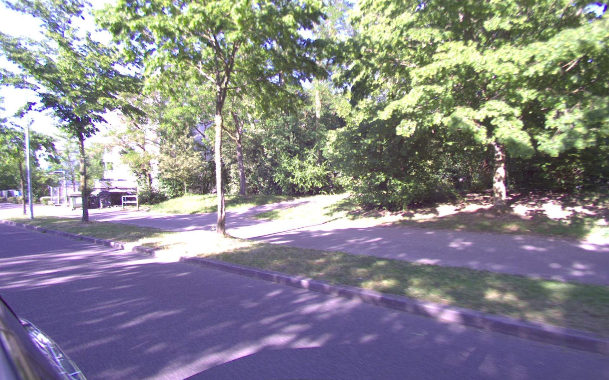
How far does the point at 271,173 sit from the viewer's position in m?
23.4

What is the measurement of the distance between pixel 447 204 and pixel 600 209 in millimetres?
4590

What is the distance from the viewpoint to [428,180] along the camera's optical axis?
44.1 ft

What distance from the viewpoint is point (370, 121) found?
13371mm

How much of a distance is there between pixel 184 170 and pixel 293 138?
9.35m

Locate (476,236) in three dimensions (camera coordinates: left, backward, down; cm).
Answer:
(-466, -834, 121)

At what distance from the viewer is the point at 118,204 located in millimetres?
26676

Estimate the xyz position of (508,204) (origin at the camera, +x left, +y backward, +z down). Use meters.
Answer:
(-6.89, -10.46, 0.48)

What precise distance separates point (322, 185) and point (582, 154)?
44.2 feet

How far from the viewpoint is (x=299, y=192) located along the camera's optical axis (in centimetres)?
2247

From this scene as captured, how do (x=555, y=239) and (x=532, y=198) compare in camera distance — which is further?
(x=532, y=198)

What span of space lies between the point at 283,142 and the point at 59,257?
16773mm

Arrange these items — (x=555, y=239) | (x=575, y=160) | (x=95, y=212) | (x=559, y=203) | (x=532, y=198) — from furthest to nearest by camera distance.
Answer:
(x=95, y=212) > (x=575, y=160) > (x=532, y=198) > (x=559, y=203) > (x=555, y=239)

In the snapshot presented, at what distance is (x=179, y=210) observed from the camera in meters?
19.8

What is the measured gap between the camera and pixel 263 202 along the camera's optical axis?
2019 cm

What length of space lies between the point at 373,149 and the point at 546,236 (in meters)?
6.28

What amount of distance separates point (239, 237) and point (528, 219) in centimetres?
869

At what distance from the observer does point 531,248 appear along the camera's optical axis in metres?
6.67

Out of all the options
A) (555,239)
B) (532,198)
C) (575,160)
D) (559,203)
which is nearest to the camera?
(555,239)

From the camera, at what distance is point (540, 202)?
457 inches

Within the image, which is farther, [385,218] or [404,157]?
[404,157]

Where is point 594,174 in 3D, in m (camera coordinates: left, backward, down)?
(-11.62, -12.46, -0.57)

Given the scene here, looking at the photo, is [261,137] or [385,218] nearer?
[385,218]
